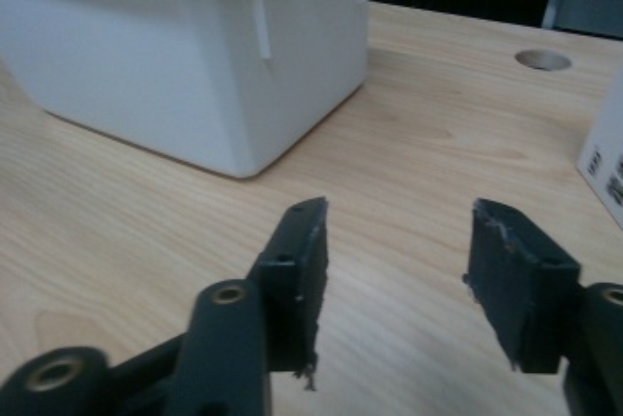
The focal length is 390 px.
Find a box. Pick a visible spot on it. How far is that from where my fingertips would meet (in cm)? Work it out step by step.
Where the fingertips would meet: at (391, 242), depth ≈ 11.2 cm
Box: at (206, 79), depth ≈ 18.0 cm
Ahead = object depth - fingertip depth = 18.0 - 11.2 = 6.8 cm
Right of the fingertips ≈ -8.1 cm
Down from the fingertips ≈ -7.2 cm
Total distance = √(ahead² + right² + down²) = √(6.8² + (-8.1)² + (-7.2)²) = 12.8 cm
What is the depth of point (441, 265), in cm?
18.1
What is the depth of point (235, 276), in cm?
17.8
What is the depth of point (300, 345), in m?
0.078
